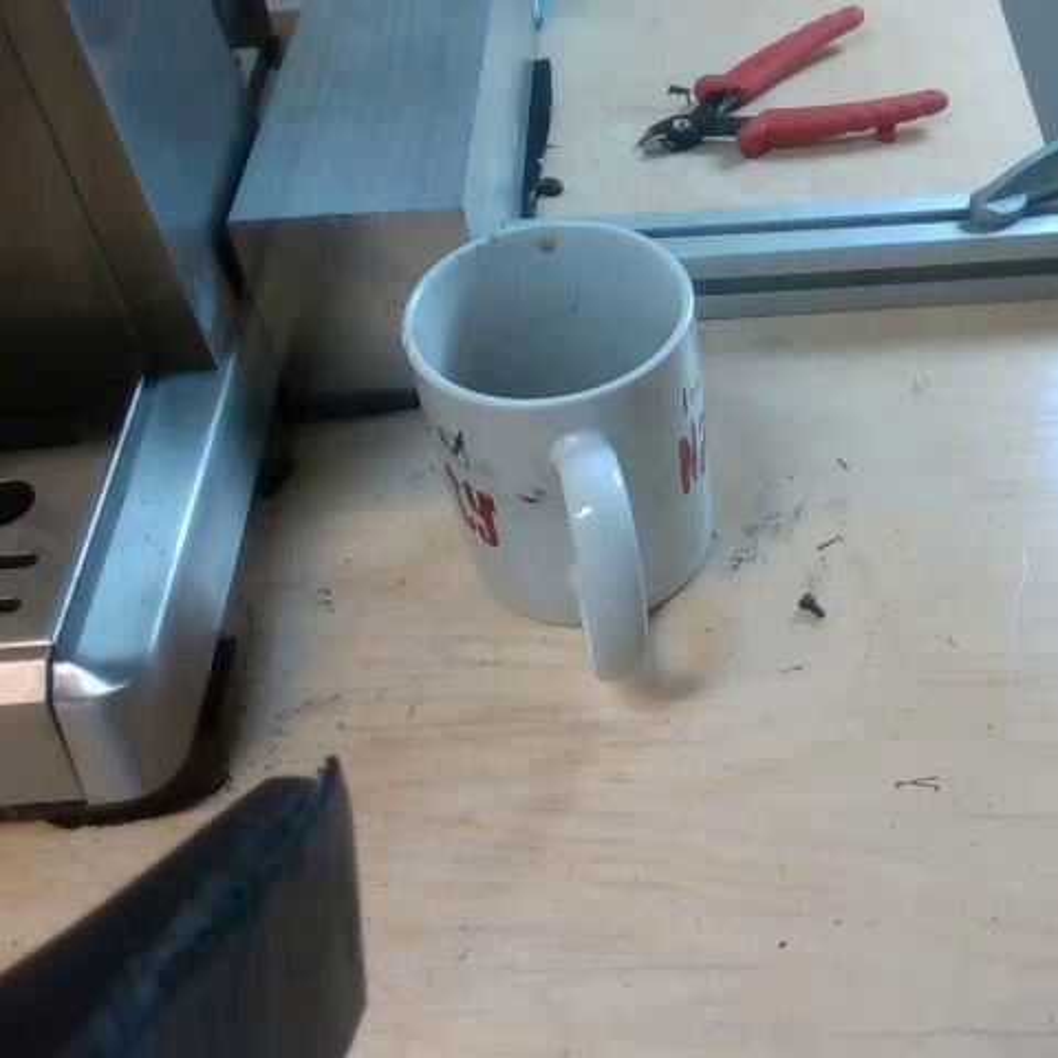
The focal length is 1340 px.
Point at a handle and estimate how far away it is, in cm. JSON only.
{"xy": [585, 461], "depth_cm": 35.8}
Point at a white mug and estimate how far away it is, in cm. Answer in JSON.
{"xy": [552, 331], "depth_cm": 43.3}
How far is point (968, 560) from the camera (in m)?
0.438
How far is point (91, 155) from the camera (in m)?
0.385
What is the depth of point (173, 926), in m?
0.081
